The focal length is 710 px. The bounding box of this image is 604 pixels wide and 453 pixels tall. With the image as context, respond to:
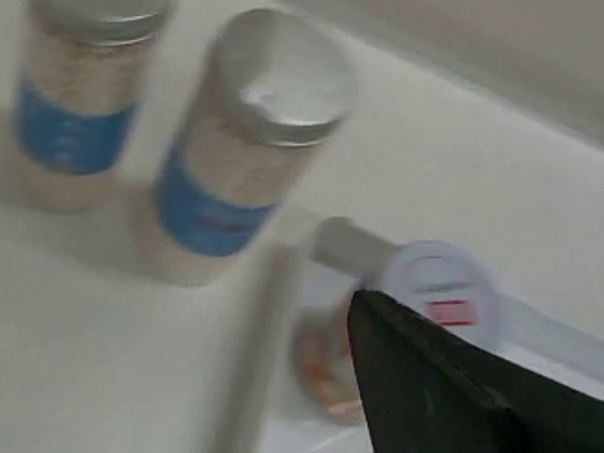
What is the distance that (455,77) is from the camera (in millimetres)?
553

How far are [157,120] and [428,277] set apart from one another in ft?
0.639

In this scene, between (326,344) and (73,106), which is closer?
(73,106)

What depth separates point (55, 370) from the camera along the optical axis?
33.0cm

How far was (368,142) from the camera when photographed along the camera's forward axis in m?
0.484

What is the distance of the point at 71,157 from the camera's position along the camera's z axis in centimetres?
32.3

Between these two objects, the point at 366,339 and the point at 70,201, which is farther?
the point at 70,201

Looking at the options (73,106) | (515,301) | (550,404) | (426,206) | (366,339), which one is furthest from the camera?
(426,206)

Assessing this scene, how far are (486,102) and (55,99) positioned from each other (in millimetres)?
356

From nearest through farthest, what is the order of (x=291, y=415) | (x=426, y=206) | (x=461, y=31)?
1. (x=291, y=415)
2. (x=426, y=206)
3. (x=461, y=31)

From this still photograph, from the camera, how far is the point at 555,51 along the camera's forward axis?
551 millimetres

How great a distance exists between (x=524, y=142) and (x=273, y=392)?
0.288 meters

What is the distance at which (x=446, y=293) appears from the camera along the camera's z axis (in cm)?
32.0

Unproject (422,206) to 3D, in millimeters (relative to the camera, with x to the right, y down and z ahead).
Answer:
(76, -13, 476)

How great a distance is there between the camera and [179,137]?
0.303m

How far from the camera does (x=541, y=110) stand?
0.573 metres

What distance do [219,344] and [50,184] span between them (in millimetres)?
121

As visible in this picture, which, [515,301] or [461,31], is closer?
[515,301]

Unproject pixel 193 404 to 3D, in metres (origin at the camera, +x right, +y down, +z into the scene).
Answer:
(-0.054, 0.089, 0.350)

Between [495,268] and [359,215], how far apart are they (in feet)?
0.312

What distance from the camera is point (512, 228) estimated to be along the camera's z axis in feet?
1.636

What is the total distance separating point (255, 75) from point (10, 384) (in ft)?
0.608

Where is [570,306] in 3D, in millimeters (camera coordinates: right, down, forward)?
(167, 51, 484)
